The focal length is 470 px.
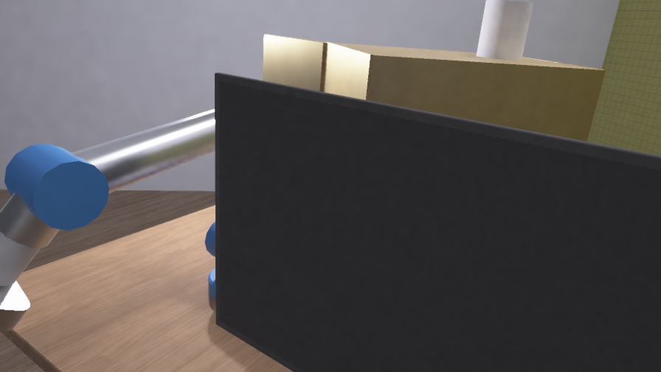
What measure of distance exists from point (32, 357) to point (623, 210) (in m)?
0.834

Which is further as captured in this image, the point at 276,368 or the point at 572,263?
the point at 276,368

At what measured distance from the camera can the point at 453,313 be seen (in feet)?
1.501

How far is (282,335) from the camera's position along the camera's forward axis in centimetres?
61.7

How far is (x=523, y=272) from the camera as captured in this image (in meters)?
0.407

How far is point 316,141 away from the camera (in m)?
0.509

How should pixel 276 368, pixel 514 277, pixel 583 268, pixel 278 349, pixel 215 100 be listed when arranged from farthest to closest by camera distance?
pixel 276 368, pixel 278 349, pixel 215 100, pixel 514 277, pixel 583 268

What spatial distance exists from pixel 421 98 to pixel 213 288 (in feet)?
1.683

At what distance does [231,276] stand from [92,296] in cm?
38.4

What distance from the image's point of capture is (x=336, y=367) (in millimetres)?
571

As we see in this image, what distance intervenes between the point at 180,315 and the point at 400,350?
48.2 cm

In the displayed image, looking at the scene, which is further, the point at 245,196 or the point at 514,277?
the point at 245,196

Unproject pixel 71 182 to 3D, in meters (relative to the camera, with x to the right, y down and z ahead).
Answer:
(-0.294, -0.004, 0.534)

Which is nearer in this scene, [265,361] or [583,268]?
[583,268]

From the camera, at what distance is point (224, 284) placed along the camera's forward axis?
66.6cm

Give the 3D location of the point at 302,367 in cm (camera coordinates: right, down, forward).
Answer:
(-3.6, 23.4, 60.7)

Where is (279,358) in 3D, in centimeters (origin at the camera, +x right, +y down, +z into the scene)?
(-6.8, 23.1, 63.2)

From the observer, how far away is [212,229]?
0.886m

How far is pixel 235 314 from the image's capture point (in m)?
0.667

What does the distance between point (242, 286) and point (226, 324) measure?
0.083m

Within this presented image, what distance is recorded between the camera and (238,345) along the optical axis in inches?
30.61

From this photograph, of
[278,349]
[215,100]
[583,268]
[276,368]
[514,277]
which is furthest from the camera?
[276,368]

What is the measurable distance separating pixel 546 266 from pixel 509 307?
5.4 centimetres
